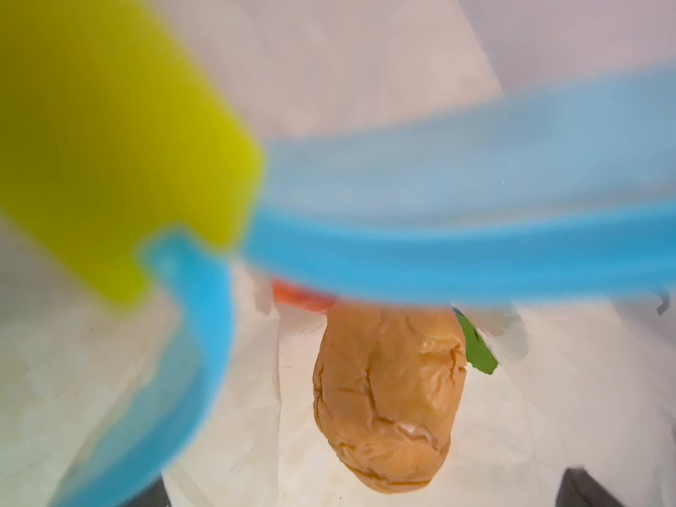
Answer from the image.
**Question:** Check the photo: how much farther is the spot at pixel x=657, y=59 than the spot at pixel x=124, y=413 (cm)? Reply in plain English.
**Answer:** About 19.9 cm.

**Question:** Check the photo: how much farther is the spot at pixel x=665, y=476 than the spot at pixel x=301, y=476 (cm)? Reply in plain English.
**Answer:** About 18.5 cm.

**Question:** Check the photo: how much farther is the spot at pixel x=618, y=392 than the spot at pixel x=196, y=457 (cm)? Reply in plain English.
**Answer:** About 20.8 cm.

